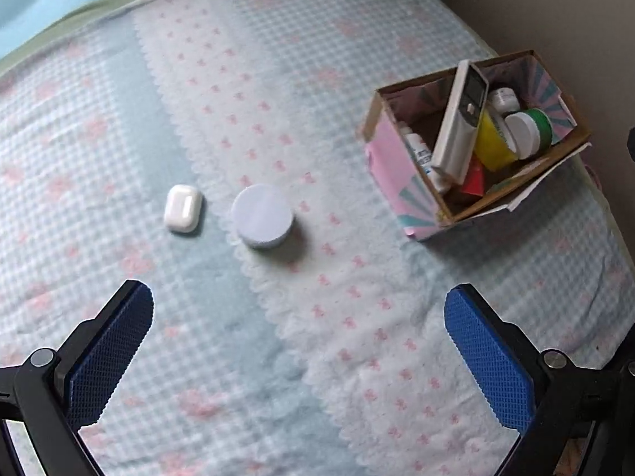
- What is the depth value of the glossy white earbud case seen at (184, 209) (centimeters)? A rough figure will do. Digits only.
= 40
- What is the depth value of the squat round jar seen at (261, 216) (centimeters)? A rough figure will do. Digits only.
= 39
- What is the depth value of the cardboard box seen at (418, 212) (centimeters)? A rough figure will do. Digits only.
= 39
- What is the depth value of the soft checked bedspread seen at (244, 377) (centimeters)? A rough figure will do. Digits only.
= 35
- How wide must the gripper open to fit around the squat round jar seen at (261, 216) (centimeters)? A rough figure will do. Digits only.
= 7
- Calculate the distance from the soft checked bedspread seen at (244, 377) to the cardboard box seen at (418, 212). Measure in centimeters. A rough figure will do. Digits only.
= 28
